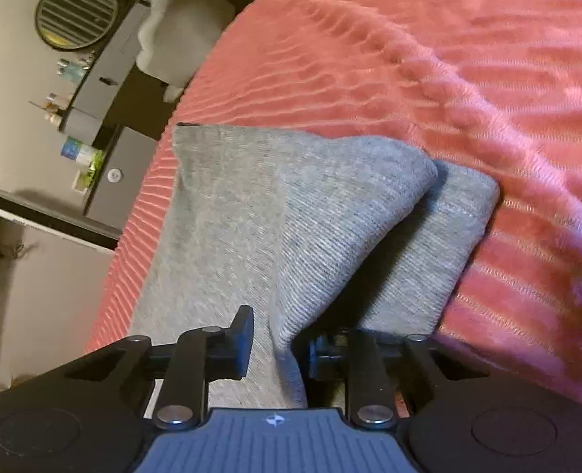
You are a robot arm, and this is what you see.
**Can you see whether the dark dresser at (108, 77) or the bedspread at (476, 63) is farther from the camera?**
The dark dresser sits farther back.

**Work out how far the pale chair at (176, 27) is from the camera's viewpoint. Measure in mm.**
About 1047 mm from the camera.

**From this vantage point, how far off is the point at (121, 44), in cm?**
About 116.3 cm from the camera.

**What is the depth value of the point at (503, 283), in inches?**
Depth: 3.8 in.

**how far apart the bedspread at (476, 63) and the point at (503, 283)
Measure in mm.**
I'd say 100 mm.

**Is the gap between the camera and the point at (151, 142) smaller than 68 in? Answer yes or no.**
Yes

